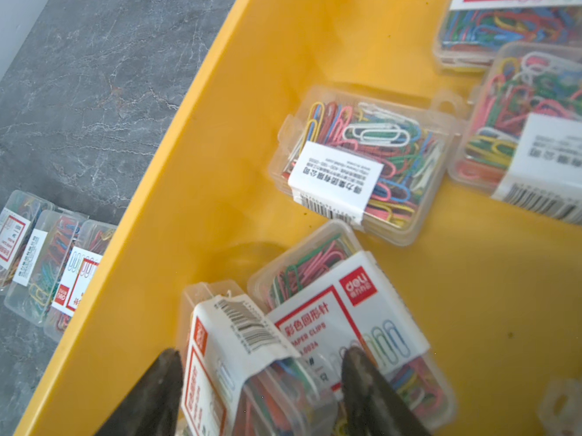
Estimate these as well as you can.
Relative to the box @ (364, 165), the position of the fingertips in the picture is lower.
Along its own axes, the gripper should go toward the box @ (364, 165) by 4.1 centimeters to the right and 4.4 centimeters up.
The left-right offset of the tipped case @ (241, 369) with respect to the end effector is 0.7 centimeters to the left.
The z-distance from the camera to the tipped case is 9.2 centimeters.
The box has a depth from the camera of 12.0 centimeters.
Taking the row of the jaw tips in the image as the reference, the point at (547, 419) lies below it.
